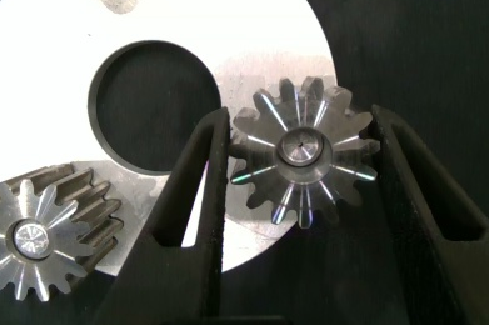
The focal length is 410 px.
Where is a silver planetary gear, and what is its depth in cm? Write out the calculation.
Location: (46, 226)
Edges: (3, 182), (85, 275)
Size in pixels = √((85 − 3)² + (275 − 182)²) = 124 px
True size ≈ 3.9 cm
Distance = focal length × true size ÷ size in pixels = 410 × 3.9 ÷ 124 = 12.9 cm
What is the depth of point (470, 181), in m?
0.16
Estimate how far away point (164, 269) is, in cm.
7.2
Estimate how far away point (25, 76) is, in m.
0.15
